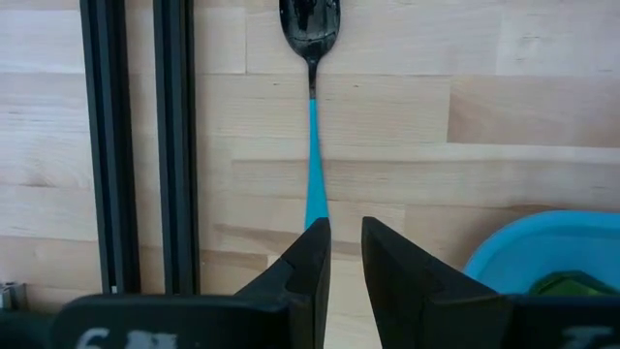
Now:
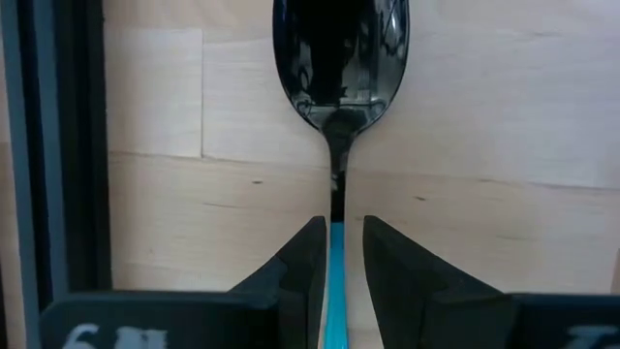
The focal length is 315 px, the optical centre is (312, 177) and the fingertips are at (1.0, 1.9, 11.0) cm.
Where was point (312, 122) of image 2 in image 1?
[298, 52]
